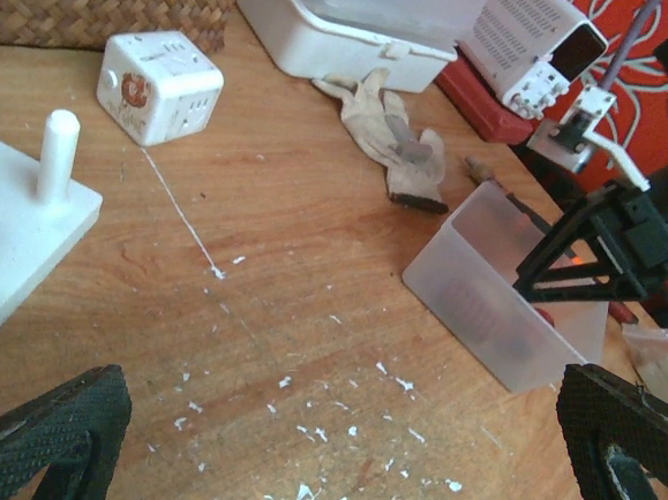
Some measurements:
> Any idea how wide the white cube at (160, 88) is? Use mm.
roughly 84 mm
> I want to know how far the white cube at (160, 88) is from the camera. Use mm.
It's roughly 278 mm from the lens.
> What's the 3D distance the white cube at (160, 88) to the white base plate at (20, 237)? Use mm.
roughly 119 mm
